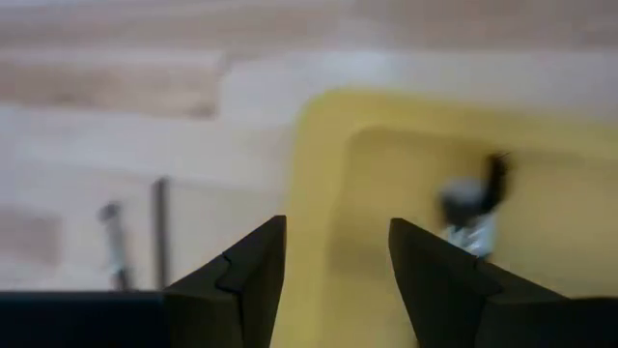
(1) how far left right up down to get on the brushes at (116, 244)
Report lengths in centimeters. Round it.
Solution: 16 centimeters left, 8 centimeters down
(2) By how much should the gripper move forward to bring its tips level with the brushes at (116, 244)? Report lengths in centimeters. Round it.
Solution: 11 centimeters
